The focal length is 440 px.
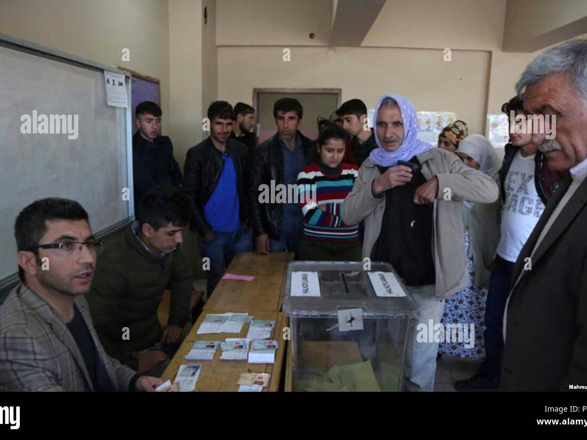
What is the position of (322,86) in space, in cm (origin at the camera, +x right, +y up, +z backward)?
(36, 162, -540)

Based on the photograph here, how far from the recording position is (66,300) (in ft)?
4.20

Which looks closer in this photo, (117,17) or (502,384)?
(502,384)

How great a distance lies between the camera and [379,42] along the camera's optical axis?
17.4 feet

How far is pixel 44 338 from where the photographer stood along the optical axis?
114 centimetres

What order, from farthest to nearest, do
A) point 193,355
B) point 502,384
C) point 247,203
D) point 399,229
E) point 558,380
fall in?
1. point 247,203
2. point 399,229
3. point 193,355
4. point 502,384
5. point 558,380

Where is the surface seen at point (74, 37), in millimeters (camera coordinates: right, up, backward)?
(-1159, 968, -2339)

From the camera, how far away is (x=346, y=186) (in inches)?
101

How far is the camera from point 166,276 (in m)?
2.13

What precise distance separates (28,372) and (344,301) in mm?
916

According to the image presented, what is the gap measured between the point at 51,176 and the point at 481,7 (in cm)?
517

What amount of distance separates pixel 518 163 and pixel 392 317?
1.40 meters

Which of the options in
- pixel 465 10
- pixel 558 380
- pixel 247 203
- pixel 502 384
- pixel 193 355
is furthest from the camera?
pixel 465 10

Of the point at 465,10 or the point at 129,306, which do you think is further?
the point at 465,10

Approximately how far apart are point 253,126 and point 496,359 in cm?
322

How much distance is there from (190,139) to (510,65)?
3.88 metres

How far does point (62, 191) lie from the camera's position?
2.15 metres

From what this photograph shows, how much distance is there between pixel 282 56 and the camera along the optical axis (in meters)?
5.37

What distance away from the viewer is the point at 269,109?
5.48m

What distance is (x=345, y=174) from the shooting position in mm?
2596

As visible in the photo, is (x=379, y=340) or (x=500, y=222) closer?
(x=379, y=340)

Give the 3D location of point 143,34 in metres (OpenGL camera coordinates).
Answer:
(-1.20, 1.48, -3.52)

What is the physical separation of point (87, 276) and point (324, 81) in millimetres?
4605
